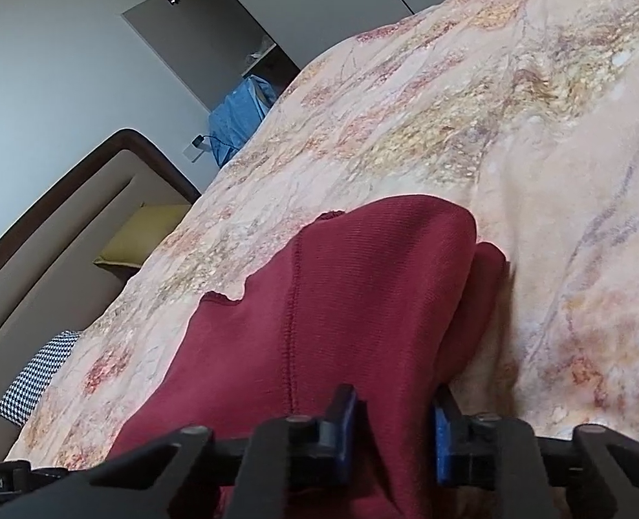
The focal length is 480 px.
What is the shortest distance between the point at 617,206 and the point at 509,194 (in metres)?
0.076

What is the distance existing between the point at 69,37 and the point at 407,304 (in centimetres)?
304.1

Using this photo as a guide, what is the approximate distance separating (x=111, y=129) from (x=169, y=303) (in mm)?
2168

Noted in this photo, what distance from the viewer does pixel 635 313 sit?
4.74 inches

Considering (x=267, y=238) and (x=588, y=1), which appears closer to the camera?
(x=588, y=1)

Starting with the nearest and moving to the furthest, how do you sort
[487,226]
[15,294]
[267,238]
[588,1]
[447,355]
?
[447,355] → [487,226] → [588,1] → [267,238] → [15,294]

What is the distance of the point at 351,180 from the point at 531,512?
1.329 ft

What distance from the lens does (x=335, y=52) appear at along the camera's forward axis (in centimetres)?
152.3

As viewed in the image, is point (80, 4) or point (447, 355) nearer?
point (447, 355)

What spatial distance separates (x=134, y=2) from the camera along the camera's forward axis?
9.114ft

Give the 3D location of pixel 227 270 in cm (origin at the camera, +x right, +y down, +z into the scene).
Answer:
(-11.0, 1.2, 56.5)

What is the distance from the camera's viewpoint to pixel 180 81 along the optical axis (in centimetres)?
285.4

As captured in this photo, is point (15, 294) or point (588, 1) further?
point (15, 294)

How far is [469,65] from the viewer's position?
468 millimetres

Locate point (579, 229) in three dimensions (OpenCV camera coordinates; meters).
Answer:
(0.101, -0.013, 0.169)

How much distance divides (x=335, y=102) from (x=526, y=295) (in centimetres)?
100.2

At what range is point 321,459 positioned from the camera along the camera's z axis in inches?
3.64

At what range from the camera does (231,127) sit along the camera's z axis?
107.90 inches

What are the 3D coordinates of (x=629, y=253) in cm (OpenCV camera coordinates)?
(10.4, -0.3, 13.8)

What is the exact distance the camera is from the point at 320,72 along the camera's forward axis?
1.491 metres

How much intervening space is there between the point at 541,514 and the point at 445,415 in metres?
0.049

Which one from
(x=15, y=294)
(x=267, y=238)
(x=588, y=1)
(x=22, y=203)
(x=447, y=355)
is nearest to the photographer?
(x=447, y=355)

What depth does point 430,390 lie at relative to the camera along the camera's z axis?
0.412ft
